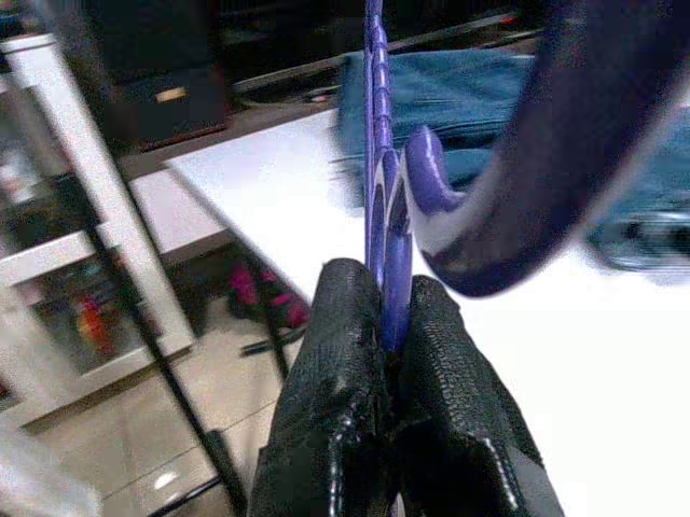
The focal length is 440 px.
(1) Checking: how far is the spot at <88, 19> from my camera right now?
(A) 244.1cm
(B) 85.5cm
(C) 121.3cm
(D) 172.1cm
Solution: B
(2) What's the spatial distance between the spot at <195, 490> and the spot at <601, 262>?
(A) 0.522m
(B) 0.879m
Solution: B
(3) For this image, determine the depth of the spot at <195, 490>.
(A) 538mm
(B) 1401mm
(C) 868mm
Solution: C
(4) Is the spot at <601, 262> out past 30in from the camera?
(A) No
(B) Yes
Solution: A
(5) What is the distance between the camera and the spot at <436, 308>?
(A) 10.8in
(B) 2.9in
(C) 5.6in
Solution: B
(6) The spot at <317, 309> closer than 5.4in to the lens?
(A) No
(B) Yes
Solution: B
